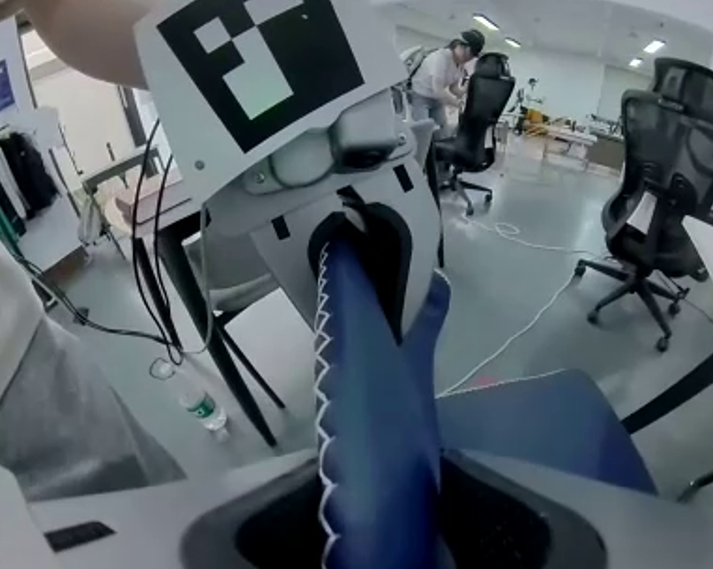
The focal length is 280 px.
The depth gap between the point at [264, 339] and the farther point at [584, 201] is 1.03 m.
Checking the point at [247, 335] against the point at [466, 236], the farther from the camera turns out to be the point at [466, 236].
As for the point at [659, 238] and the point at [184, 324], the farther away is the point at [184, 324].
